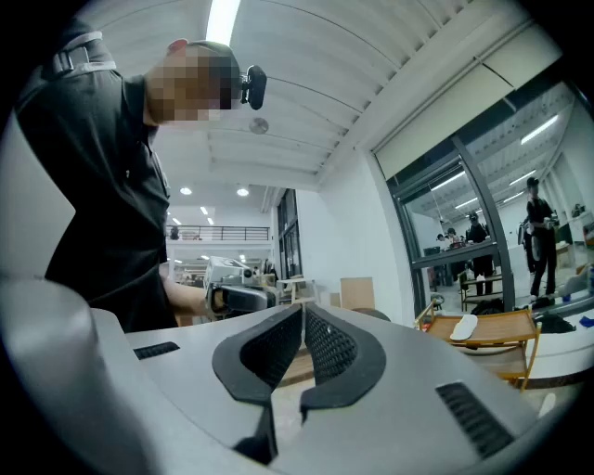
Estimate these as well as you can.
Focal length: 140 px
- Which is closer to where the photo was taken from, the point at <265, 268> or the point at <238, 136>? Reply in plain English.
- The point at <238, 136> is nearer.
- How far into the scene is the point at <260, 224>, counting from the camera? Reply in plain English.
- It's about 20.8ft away.
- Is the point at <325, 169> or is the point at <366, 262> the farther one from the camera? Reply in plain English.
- The point at <325, 169> is farther.
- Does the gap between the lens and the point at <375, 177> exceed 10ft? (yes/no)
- No
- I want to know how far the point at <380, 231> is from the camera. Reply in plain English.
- I'd estimate 4.3ft.
